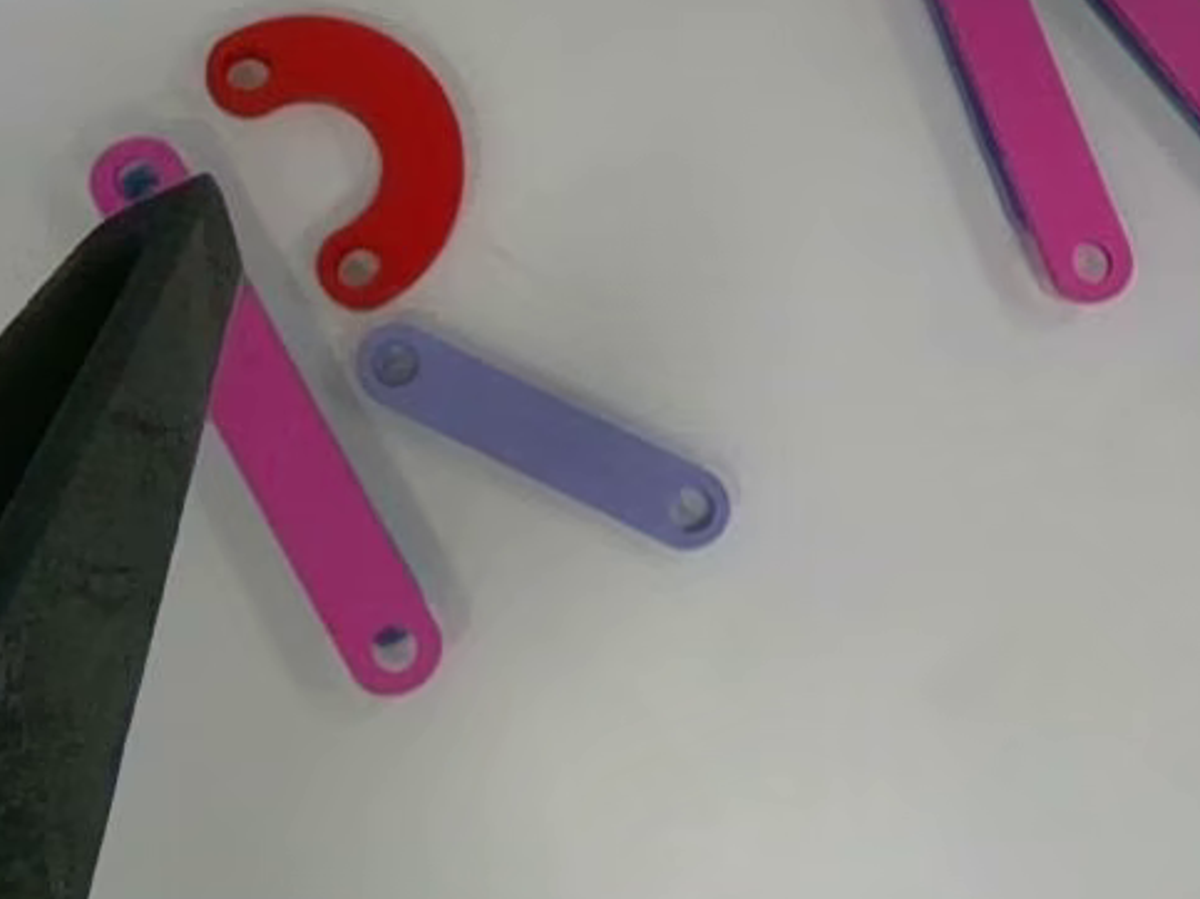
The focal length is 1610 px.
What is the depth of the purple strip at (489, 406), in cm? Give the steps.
Real span ≈ 8.9 cm
Edge pixels: (360, 342), (727, 525)
Span in pixels = √((727 - 360)² + (525 - 342)²) = 410 px
Distance from the camera = focal length · real span / span in pixels = 1610 · 8.9 / 410 = 34.9 cm
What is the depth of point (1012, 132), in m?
0.370
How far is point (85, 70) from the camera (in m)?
0.354
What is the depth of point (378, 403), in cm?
35.0
